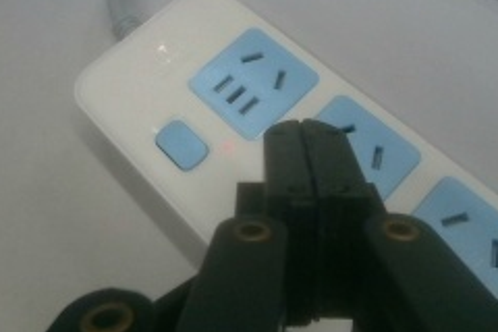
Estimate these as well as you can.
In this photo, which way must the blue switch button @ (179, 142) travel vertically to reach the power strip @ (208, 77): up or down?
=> up
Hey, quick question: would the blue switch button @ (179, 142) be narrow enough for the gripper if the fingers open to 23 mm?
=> yes
